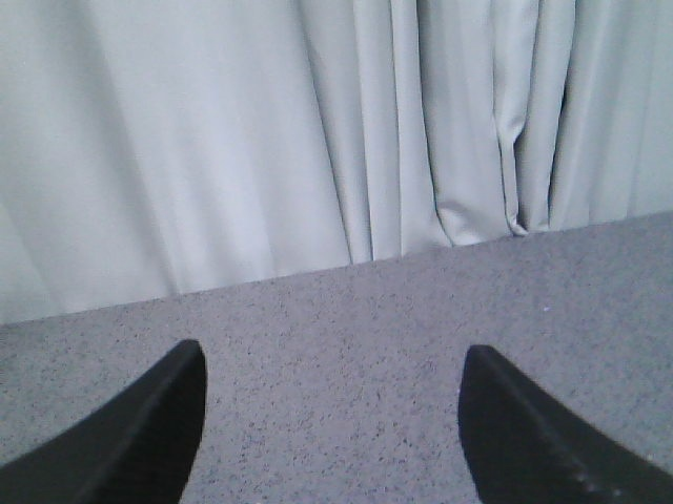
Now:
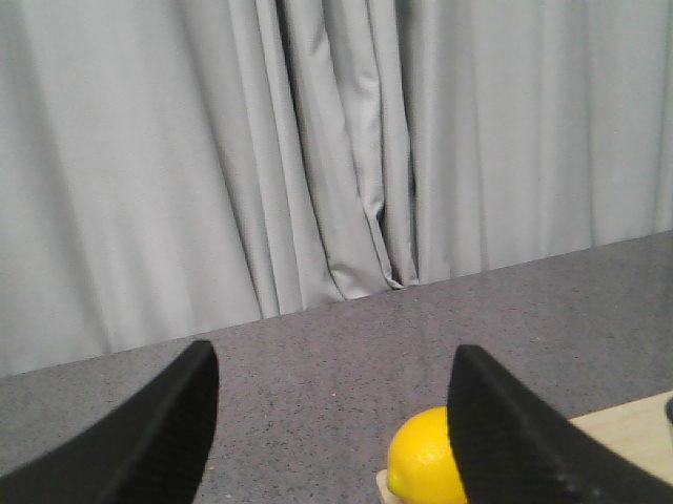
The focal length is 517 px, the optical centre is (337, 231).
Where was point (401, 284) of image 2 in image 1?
[526, 229]
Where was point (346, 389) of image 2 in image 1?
hidden
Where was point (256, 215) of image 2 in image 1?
[352, 137]
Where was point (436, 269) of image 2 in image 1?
[574, 212]
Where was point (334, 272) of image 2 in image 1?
[442, 210]
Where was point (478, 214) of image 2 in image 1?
[638, 142]
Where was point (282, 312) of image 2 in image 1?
[376, 256]
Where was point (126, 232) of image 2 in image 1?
[191, 153]
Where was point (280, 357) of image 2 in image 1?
[380, 321]
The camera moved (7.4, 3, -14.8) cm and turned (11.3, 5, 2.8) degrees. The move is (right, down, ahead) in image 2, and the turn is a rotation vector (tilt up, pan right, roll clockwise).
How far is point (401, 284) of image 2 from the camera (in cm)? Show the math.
Same point in image 1: (526, 229)
Lens distortion: small
With the camera's turn undone = (526, 229) rotated by (-11.3, -5, -2.8) degrees = (481, 323)
Disparity in x = 481 - 401 = 80 px
Pixels from centre = 481 - 337 = 144 px
Depth = (focal length × move right - pixels from centre × move ahead) / disparity = (517 × 7.4 - 144 × (-14.8)) / 80 = (3825.8 - (-2131.2)) / 80 = 5957 / 80 = 74.5 cm
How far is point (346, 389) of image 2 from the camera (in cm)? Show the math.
Same point in image 1: hidden, so can't triangulate
Estimated depth ≈ 55.0 cm
